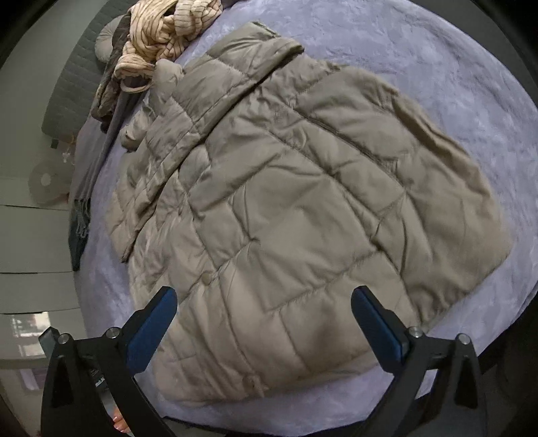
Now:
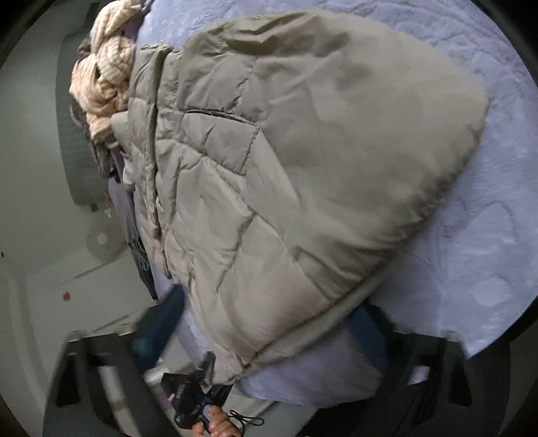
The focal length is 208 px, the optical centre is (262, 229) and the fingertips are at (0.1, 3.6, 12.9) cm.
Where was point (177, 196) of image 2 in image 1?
[242, 187]
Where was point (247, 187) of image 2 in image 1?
[383, 228]
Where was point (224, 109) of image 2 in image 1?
[379, 157]
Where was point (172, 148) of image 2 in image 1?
[259, 137]
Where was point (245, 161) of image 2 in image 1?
[386, 209]
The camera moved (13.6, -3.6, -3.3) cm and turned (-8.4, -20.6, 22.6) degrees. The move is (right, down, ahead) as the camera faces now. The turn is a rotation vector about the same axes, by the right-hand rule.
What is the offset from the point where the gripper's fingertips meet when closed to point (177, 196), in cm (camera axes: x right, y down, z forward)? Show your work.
Match in image 1: (242, 187)
Lens distortion: small
Corrected for the turn = (242, 187) rotated by (8.4, 20.6, -22.6) degrees = (295, 150)
Disparity in x = 295 - 177 = 118 px
Pixels from centre = 295 - 262 = 33 px
Depth = (focal length * move right - pixels from centre * move ahead) / disparity = (208 * 13.6 - 33 * (-3.3)) / 118 = (2828.8 - (-108.9)) / 118 = 2937.7 / 118 = 24.9 cm
Right of the camera ≈ -11.0 cm
Down from the camera ≈ -4.3 cm
Offset = (right, down, depth) - fingertips = (-11.0, -4.3, 24.9) - (0.1, 3.6, 12.9) = (-11.1, -7.9, 12.0) cm
Between the fingers? no
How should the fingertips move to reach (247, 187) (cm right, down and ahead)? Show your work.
Match in image 1: (383, 228)
Lens distortion: too large to triangulate
Estimated depth ≈ 13.0 cm
Right of the camera = (x - centre x) * depth / focal length = (247 - 262) * 13.0 / 208 = -0.9 cm
Down from the camera = (y - centre y) * depth / focal length = (187 - 229) * 13.0 / 208 = -2.6 cm
Offset = (right, down, depth) - fingertips = (-0.9, -2.6, 13.0) - (0.1, 3.6, 12.9) = (-1.0, -6.2, 0.1) cm
Between the fingers? no
